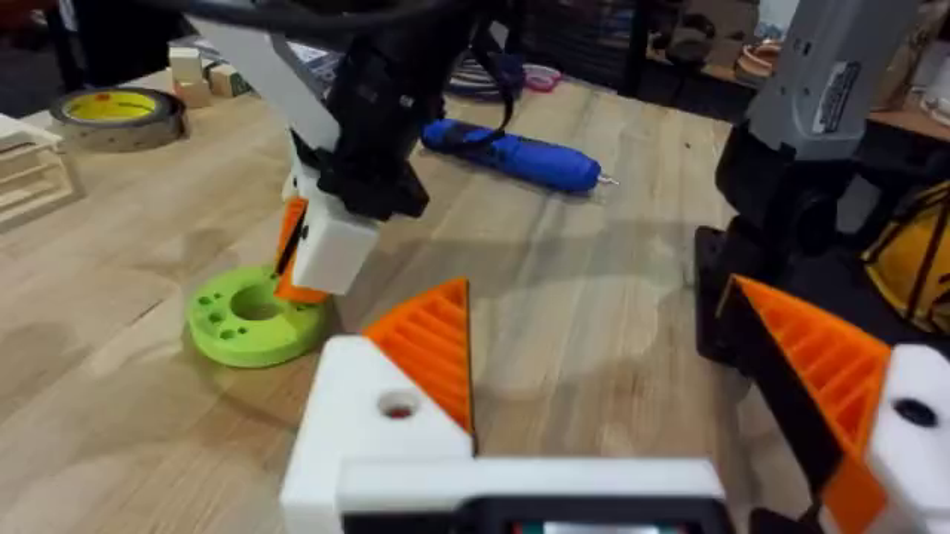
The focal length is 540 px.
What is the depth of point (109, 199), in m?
0.47
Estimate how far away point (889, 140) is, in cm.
151.2
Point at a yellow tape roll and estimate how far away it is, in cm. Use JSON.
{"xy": [112, 110], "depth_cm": 57.2}
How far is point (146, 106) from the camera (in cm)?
57.6
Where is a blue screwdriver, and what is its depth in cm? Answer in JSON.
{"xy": [512, 155], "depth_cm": 58.6}
